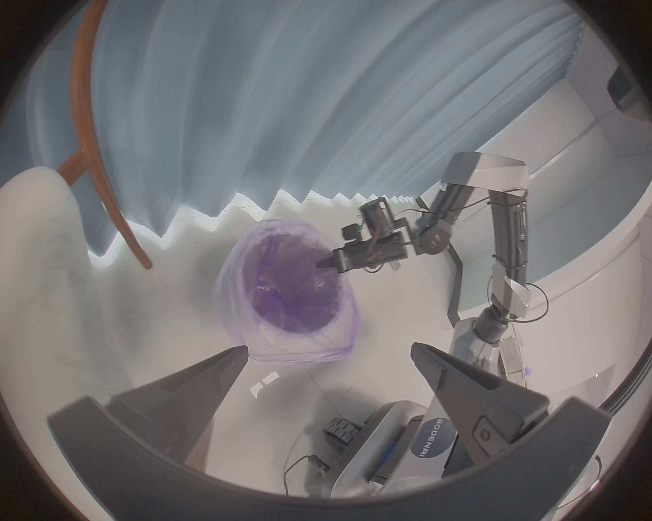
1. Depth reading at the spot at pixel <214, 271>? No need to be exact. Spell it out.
Five hundred eleven millimetres
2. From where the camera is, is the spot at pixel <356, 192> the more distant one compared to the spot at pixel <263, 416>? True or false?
True
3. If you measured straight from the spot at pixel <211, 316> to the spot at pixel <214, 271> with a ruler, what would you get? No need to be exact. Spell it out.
One hundred forty-six millimetres
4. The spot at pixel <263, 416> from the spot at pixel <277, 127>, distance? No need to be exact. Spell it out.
Eight hundred twenty-three millimetres
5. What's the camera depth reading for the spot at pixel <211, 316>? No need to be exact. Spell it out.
Four hundred forty-eight millimetres
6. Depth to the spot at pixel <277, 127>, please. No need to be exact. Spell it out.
Four hundred twenty millimetres
